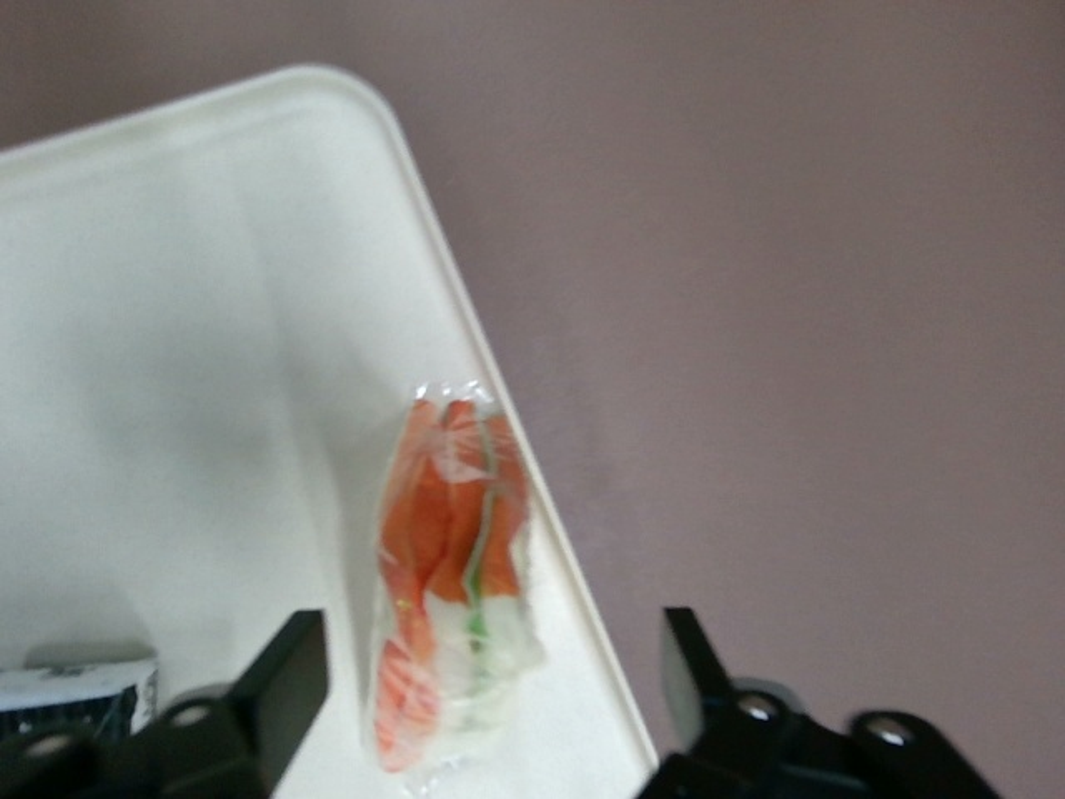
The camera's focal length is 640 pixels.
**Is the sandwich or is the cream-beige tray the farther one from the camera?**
Looks like the cream-beige tray.

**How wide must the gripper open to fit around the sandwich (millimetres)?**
That'd be about 41 millimetres.

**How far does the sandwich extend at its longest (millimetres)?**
160 millimetres.

